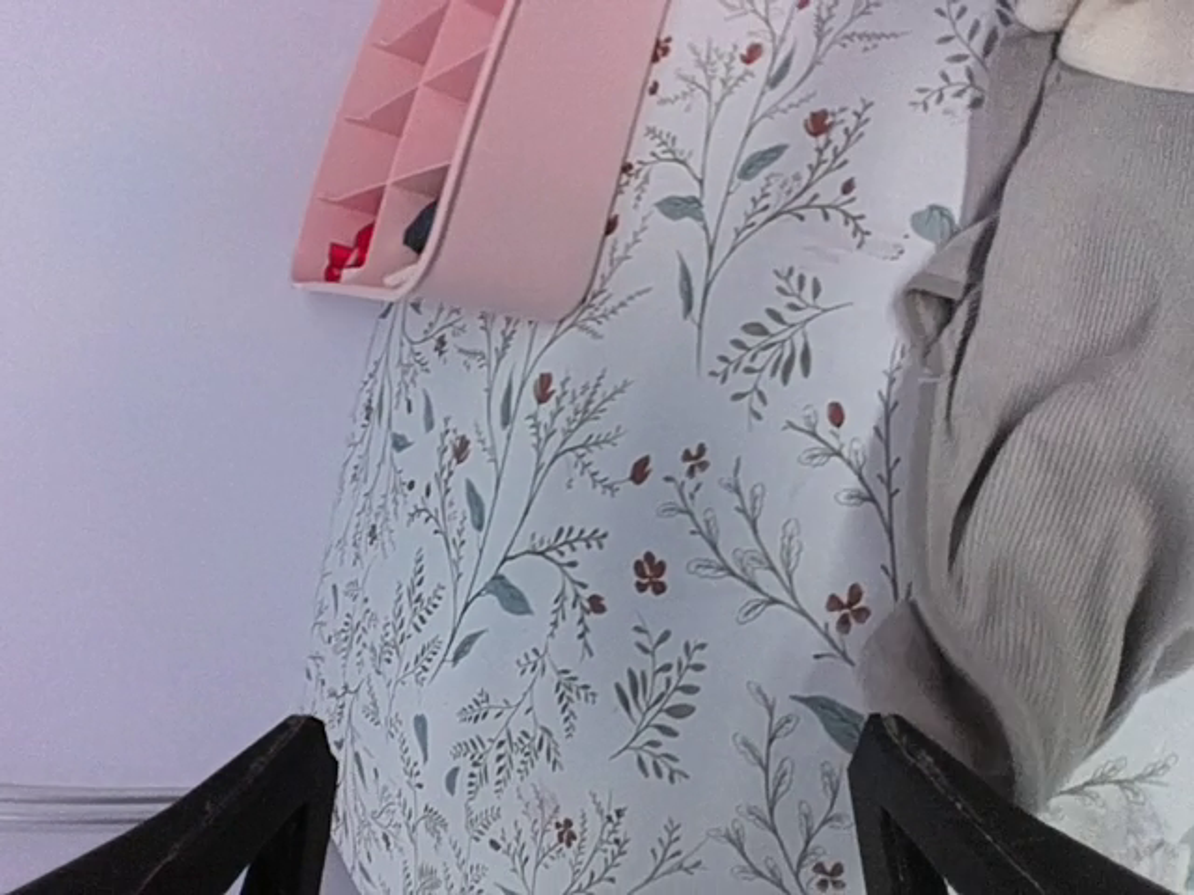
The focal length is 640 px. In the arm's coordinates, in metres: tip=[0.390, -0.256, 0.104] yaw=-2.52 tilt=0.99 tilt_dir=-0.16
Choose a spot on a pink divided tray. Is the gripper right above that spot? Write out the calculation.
Pink divided tray: pixel (487, 107)
Spot straight below the gripper: (863, 663)
Offset right in the image ≈ -0.086 m
Offset up in the image ≈ 0.191 m
Image right, in the arm's axes = (cos(yaw), sin(yaw)) = (cos(-2.52), sin(-2.52)) = (-0.813, -0.582)
Image up, in the arm's axes = (-sin(yaw), cos(yaw)) = (0.582, -0.813)
Move = offset right × image right + offset up × image up = -0.086 × (-0.813, -0.582) + 0.191 × (0.582, -0.813) = (0.181, -0.105) m
Target = tip + move = (0.390, -0.256) + (0.181, -0.105) = (0.571, -0.361) m
Length of the move = √(0.181² + (-0.105)²) = 0.209 m
Lined up (within 0.02 m)? 0.209 ≥ 0.02, so no
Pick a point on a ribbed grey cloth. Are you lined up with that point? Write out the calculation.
Ribbed grey cloth: pixel (1051, 495)
Spot straight below the gripper: (863, 663)
Offset right in the image ≈ 0.059 m
Offset up in the image ≈ 0.041 m
Image right, in the arm's axes = (cos(yaw), sin(yaw)) = (cos(-2.52), sin(-2.52)) = (-0.813, -0.582)
Image up, in the arm's axes = (-sin(yaw), cos(yaw)) = (0.582, -0.813)
Move = offset right × image right + offset up × image up = 0.059 × (-0.813, -0.582) + 0.041 × (0.582, -0.813) = (-0.024, -0.068) m
Target = tip + move = (0.390, -0.256) + (-0.024, -0.068) = (0.366, -0.324) m
Length of the move = √((-0.024)² + (-0.068)²) = 0.072 m
Lined up (within 0.02 m)? 0.072 ≥ 0.02, so no
